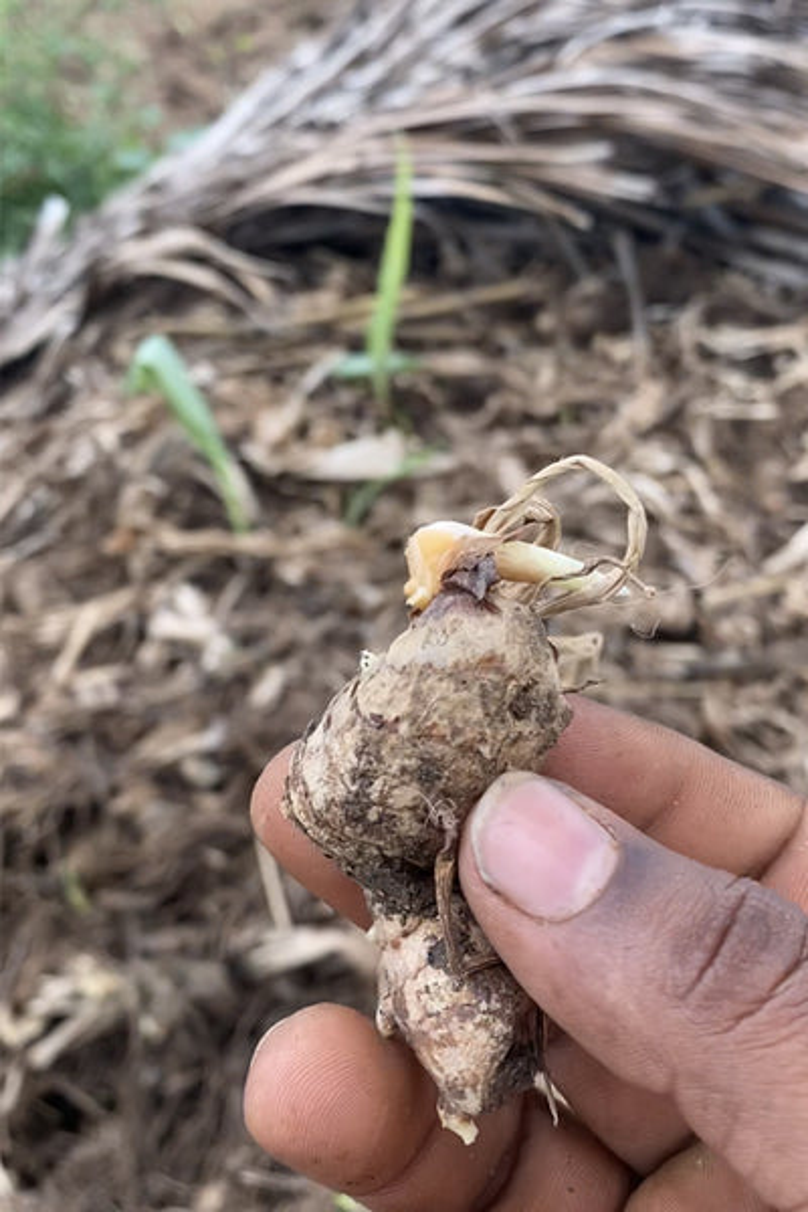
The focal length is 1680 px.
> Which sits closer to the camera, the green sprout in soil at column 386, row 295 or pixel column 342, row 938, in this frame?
Pixel column 342, row 938
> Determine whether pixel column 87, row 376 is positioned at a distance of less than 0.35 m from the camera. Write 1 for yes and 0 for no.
0
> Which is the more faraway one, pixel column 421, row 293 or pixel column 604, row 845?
Pixel column 421, row 293
